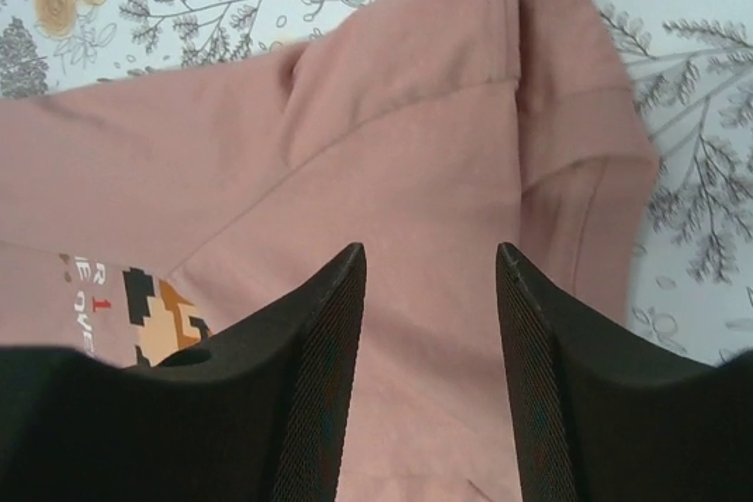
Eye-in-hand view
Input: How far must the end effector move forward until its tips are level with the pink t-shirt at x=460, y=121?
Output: 66 millimeters
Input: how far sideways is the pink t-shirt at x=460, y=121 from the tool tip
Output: Right 10 millimeters
